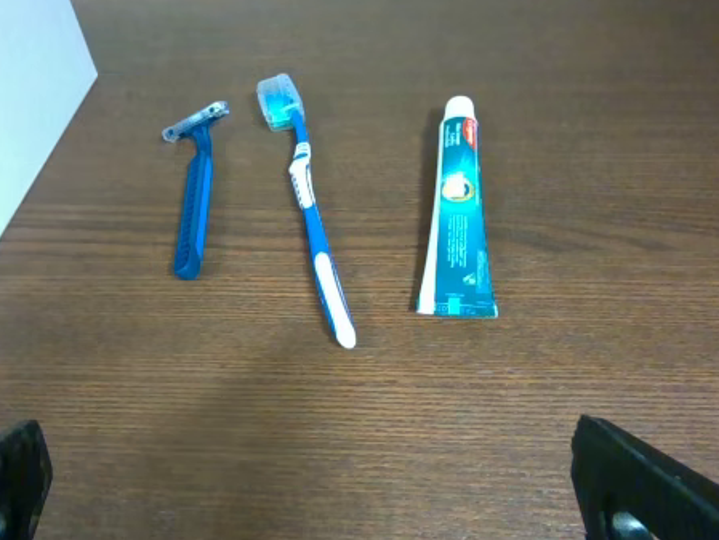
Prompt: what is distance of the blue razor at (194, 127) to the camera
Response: 32.9 cm

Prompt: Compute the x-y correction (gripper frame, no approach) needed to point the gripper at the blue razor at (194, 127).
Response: left: 6.7 cm; up: 1.1 cm

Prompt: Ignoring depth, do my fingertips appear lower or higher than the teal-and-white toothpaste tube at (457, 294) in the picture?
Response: lower

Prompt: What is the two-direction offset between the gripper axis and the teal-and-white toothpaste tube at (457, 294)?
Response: right: 7.3 cm; down: 4.4 cm

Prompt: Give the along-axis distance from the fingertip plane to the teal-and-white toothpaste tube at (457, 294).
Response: 14.3 cm

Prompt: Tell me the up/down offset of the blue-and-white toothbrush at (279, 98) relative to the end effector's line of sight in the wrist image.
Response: up: 2.7 cm

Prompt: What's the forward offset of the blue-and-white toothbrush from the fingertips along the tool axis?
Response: 27.0 cm

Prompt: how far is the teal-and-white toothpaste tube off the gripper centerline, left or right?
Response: right: 7.3 cm

